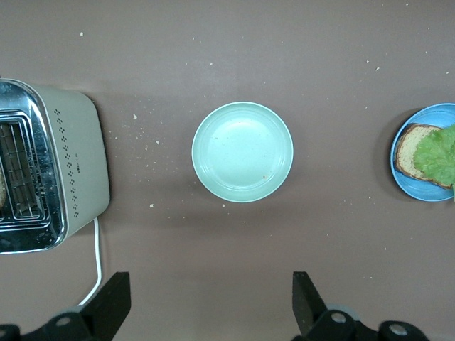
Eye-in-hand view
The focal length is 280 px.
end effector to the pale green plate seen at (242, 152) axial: 40 centimeters.
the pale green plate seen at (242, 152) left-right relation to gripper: Right.
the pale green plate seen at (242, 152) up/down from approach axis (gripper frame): Up by 7 centimeters.
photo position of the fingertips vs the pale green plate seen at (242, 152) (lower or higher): Lower.
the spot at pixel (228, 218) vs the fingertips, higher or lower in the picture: Higher.
